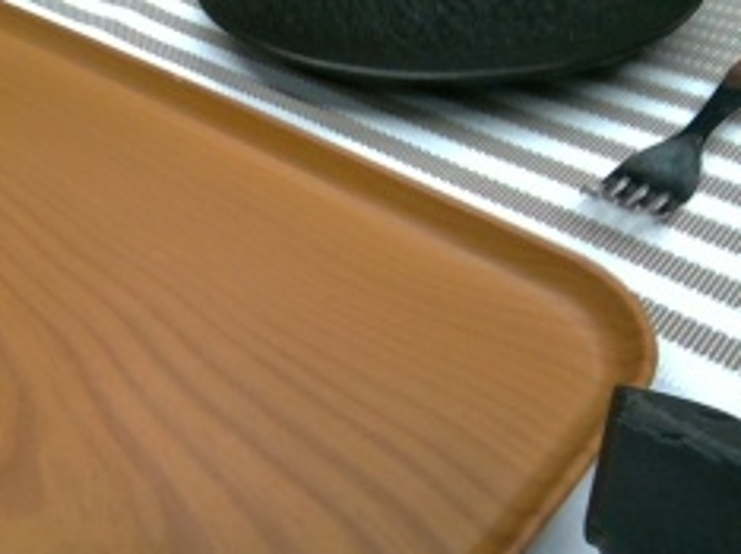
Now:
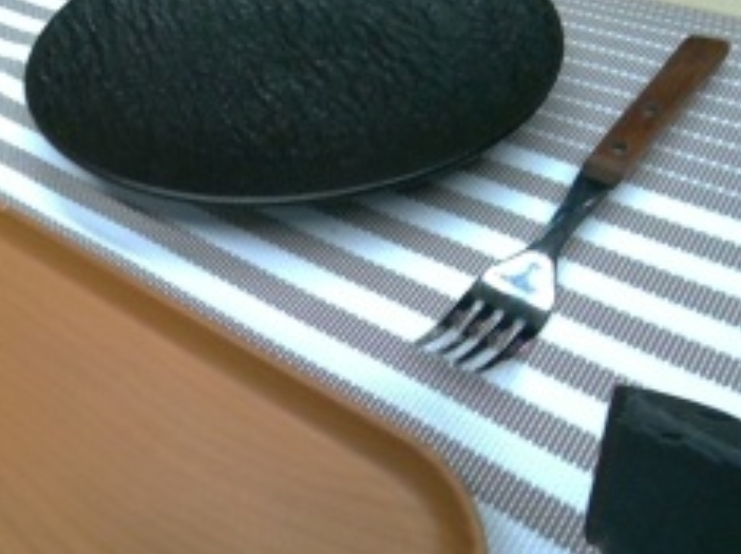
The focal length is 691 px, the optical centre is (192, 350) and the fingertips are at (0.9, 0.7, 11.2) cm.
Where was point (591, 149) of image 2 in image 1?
[727, 73]
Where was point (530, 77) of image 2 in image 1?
[677, 0]
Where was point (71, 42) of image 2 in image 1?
out of view
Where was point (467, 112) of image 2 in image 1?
[610, 28]
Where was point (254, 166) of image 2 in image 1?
[412, 60]
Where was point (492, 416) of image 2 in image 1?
[642, 263]
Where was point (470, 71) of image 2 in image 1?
out of view
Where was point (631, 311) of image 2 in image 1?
out of view
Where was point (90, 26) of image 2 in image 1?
out of view
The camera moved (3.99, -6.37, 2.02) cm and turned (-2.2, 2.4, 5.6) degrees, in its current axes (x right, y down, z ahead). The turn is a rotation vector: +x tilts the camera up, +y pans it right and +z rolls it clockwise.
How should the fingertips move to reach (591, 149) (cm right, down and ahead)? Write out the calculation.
Same point in image 1: (727, 73)
Lens distortion: small
With the camera's turn undone = (727, 73) rotated by (2.2, -2.4, -5.6) degrees = (661, 1)
Disparity in y = 1 − 149 = -148 px
Pixels from centre = 1 − 350 = -349 px
Depth = (focal length × move down − pixels from centre × move ahead) / disparity = (691 × (-6.37) − (-349) × 2.02) / (-148) = (-4401.67 − (-704.98)) / (-148) = -3696.69 / (-148) = 25.0 cm
Right of the camera ≈ 14.6 cm
Down from the camera ≈ -7.4 cm
Offset = (right, down, depth) − fingertips = (14.6, -7.4, 25.0) − (0.9, 0.7, 11.2) = (13.7, -8.1, 13.8) cm
Between the fingers? no
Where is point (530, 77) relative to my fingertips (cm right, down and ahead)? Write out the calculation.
Same point in image 1: (677, 0)
Lens distortion: small
With the camera's turn undone = (677, 0) rotated by (2.2, -2.4, -5.6) degrees = (608, -68)
Disparity in y = -68 − 77 = -145 px
Pixels from centre = -68 − 350 = -418 px
Depth = (focal length × move down − pixels from centre × move ahead) / disparity = (691 × (-6.37) − (-418) × 2.02) / (-145) = (-4401.67 − (-844.36)) / (-145) = -3557.31 / (-145) = 24.5 cm
Right of the camera ≈ 12.2 cm
Down from the camera ≈ -9.8 cm
Offset = (right, down, depth) − fingertips = (12.2, -9.8, 24.5) − (0.9, 0.7, 11.2) = (11.3, -10.5, 13.3) cm
Between the fingers? no
